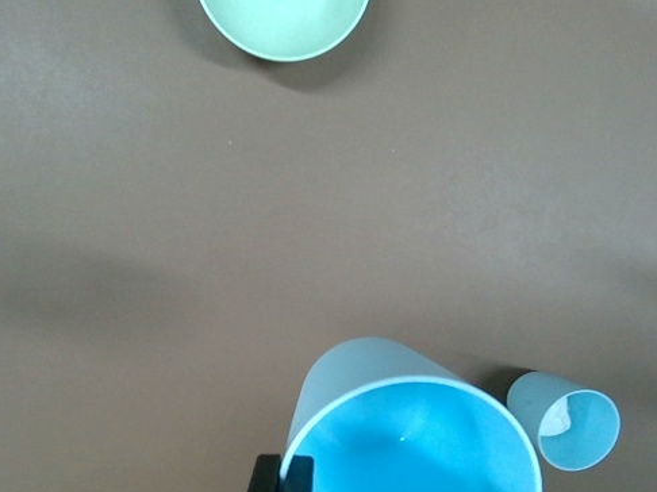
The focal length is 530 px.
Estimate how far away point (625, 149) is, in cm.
49.4
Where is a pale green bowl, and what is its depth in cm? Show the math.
Position in the image: (280, 18)
Opposite edges: (211, 19), (358, 19)
Size in pixels = 358 − 211 = 147 px
True size ≈ 11.1 cm
Depth = focal length × true size / size in pixels = 530 × 11.1 / 147 = 40.0 cm
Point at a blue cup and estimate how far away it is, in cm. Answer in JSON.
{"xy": [418, 450], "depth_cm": 22.0}
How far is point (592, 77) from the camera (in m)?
0.477
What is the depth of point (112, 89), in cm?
43.5
